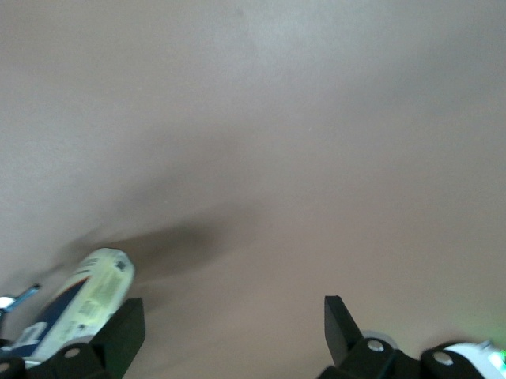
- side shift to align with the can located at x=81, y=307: left 17.6 centimetres
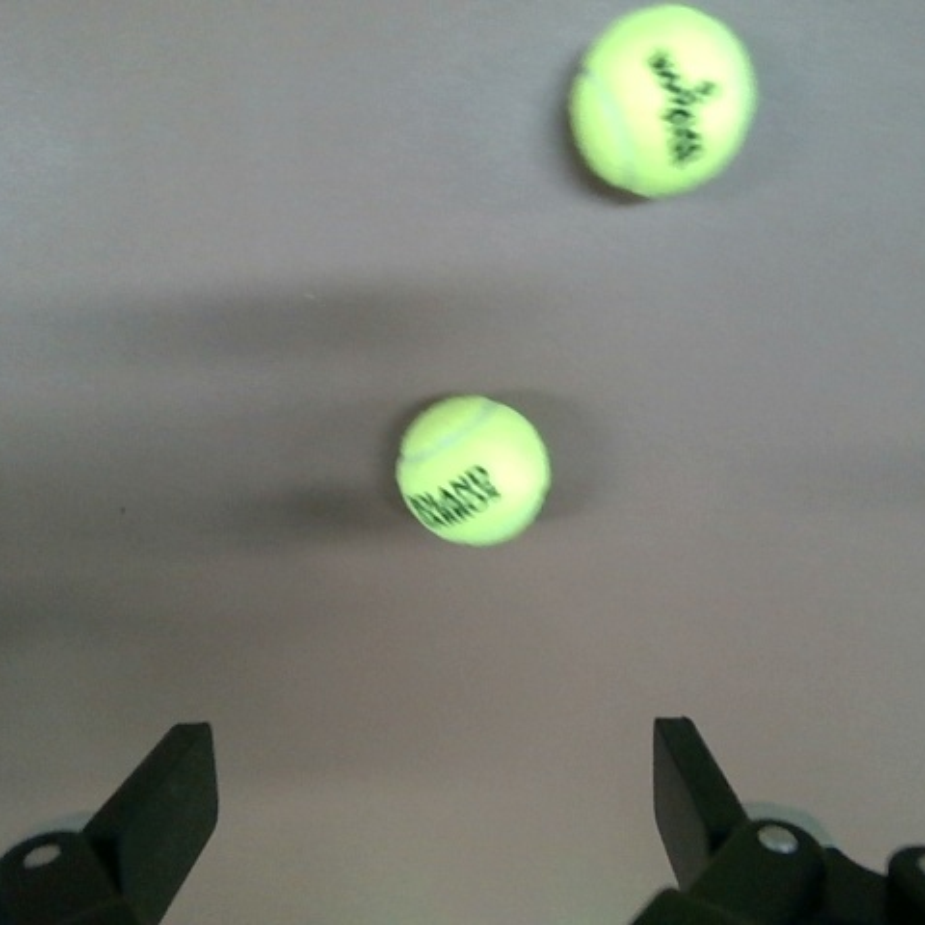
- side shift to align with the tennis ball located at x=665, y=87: right 7.7 centimetres
